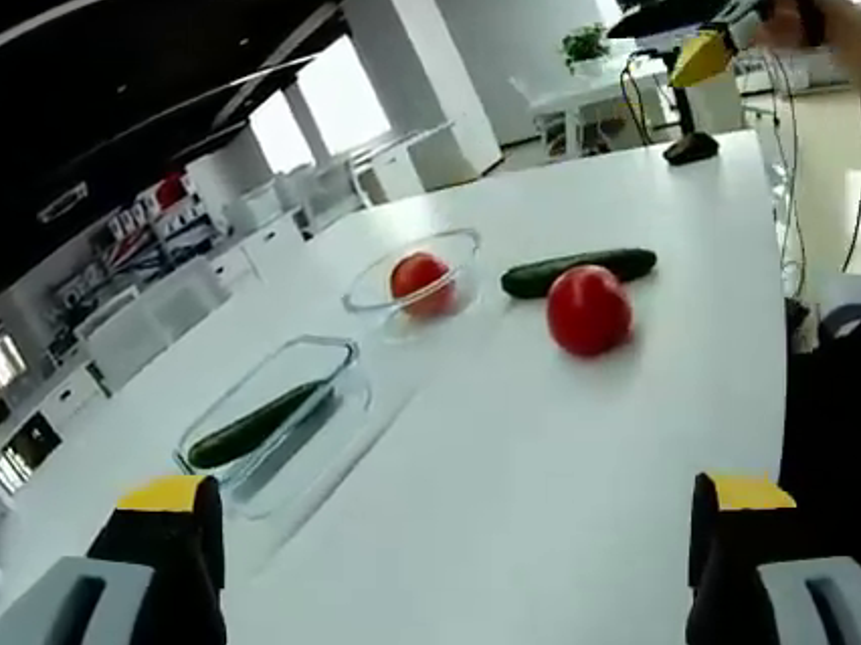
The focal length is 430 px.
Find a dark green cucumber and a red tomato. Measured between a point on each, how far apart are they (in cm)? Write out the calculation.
Dark green cucumber: pixel (532, 280), depth: about 41.5 cm
Red tomato: pixel (591, 314), depth: about 29.7 cm
Offset in the image plane: about 3.2 cm
Depth offset = 41.5 - 29.7 = 11.8 cm
Total distance = sqrt(offset in the image plane^2 + depth offset^2) = sqrt(3.2^2 + 11.8^2) = 12.2 cm
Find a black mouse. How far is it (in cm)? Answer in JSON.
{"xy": [698, 144], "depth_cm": 56.1}
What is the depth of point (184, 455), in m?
0.309
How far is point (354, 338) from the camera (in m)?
0.516
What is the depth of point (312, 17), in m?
4.141
